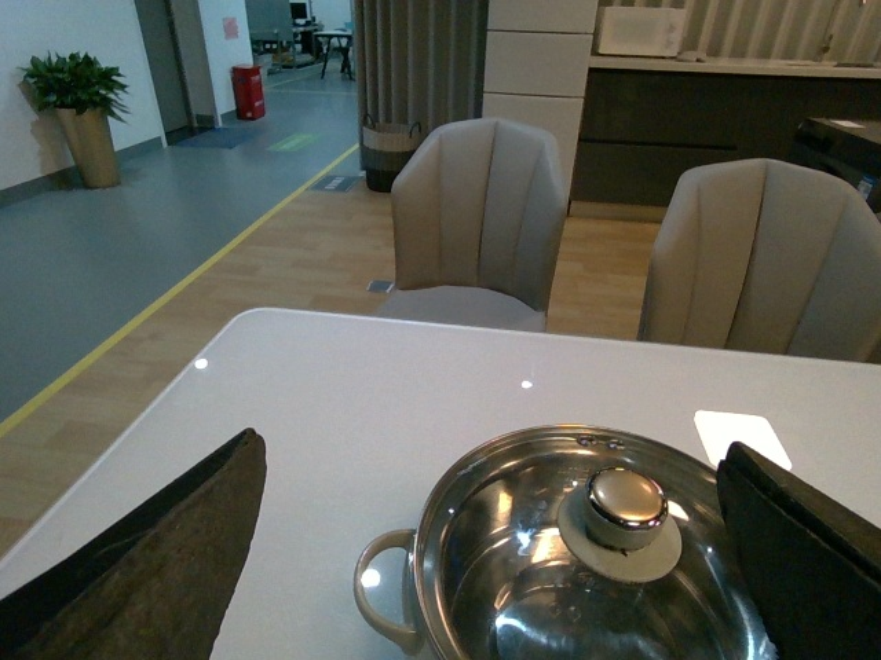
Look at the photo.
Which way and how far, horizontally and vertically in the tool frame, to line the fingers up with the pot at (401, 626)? left by 3.1 cm, then down by 24.1 cm
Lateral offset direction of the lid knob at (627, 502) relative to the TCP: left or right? right
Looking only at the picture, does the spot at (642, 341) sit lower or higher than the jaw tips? higher
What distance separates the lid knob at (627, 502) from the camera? 30.3 cm
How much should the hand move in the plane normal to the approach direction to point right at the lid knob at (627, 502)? right by 9.5 cm, then down by 16.1 cm
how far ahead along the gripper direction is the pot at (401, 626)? 11.8 cm
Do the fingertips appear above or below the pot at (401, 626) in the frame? above
